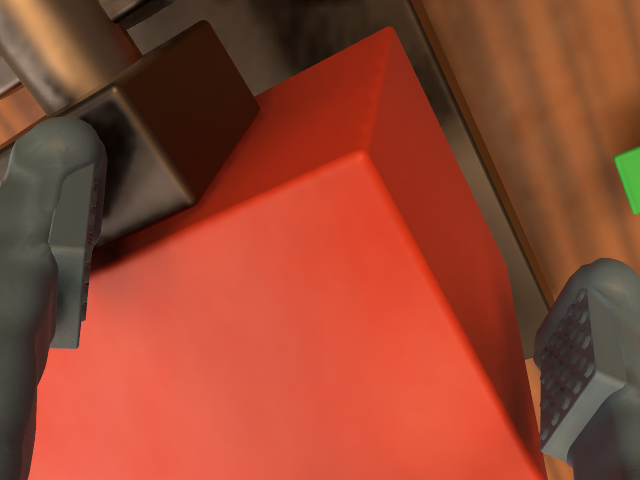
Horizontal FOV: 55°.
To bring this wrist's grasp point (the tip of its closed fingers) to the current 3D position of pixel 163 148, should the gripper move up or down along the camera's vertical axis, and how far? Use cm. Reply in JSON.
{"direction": "up", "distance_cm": 2.0}

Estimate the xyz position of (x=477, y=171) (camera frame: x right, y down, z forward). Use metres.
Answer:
(0.077, -0.033, 0.297)

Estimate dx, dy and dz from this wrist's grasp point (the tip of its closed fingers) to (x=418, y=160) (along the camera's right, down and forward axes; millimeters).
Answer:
(20, -20, 11)

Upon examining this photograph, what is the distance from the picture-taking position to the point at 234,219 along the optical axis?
4.63 inches

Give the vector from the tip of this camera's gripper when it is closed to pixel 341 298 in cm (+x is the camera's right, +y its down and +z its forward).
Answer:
(0.0, 1.1, -1.2)

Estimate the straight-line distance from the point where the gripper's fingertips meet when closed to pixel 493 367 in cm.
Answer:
4.5

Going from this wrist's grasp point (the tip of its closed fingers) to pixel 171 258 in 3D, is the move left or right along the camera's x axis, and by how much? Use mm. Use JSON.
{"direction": "left", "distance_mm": 34}

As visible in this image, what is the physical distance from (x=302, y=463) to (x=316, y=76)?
0.109m

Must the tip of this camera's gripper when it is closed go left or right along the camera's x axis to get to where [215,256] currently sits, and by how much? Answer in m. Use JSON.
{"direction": "left", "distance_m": 0.025}

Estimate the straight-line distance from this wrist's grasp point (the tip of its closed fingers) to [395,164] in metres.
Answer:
0.023

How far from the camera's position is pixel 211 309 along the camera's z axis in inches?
5.14

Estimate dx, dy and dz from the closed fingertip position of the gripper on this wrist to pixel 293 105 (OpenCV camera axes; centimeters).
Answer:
(-1.1, -3.7, 2.9)

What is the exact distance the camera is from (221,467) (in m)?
0.159

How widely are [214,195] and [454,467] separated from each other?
85 mm

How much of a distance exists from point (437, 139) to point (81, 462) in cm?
13.8

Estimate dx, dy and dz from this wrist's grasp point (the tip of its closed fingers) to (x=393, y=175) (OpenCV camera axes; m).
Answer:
(0.010, -0.013, -0.017)

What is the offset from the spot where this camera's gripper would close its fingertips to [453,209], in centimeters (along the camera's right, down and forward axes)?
(3.3, -0.9, 3.1)

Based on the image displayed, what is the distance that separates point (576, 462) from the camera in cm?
10.7

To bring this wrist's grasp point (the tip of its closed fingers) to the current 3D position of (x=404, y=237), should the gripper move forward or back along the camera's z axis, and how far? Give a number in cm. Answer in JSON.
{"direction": "back", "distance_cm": 2.1}

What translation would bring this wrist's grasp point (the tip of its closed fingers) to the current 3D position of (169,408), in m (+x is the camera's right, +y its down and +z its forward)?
(-0.041, 0.041, 0.014)
